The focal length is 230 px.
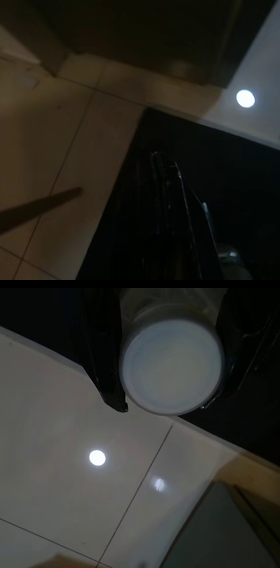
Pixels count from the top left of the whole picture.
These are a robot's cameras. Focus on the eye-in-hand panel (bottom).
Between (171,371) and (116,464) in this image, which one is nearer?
(171,371)

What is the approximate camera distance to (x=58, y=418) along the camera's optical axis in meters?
0.761

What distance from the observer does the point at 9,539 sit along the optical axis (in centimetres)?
85.7

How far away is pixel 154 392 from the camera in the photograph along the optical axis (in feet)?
0.259

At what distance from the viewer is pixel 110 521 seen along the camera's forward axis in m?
0.828

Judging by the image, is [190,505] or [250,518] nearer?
[250,518]

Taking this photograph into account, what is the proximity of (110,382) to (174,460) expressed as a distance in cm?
71.3

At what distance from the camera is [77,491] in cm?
81.0

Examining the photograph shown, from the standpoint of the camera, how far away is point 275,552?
1.341ft

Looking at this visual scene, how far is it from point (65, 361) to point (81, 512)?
51.8cm

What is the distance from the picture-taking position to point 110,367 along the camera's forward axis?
2.89 inches

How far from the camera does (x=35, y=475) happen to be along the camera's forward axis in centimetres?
80.8

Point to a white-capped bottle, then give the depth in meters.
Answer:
[171, 367], 0.074 meters

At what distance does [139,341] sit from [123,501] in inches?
31.28

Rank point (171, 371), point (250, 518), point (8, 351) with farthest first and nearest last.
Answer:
1. point (8, 351)
2. point (250, 518)
3. point (171, 371)

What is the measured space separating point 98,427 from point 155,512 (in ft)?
1.190

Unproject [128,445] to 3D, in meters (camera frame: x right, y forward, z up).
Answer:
(-0.037, 0.761, -0.057)

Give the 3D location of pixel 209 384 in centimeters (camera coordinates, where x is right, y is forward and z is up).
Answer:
(2.3, 7.7, 1.4)
